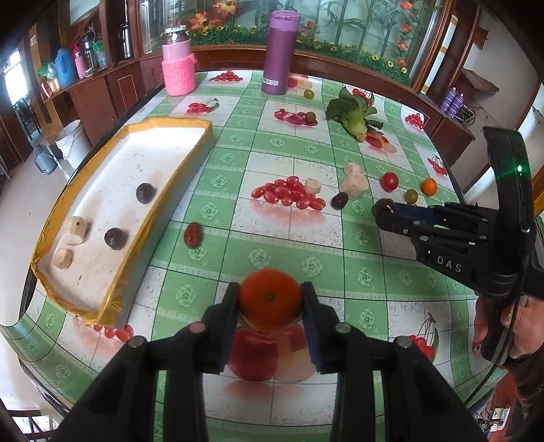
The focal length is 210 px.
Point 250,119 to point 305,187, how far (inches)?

7.7 inches

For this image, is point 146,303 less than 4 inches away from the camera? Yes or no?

no

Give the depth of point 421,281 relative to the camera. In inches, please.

9.0 inches

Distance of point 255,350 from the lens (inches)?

6.9 inches

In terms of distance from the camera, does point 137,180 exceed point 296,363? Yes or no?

yes

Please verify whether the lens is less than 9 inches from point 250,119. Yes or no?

no

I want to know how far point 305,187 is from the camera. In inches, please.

10.4 inches

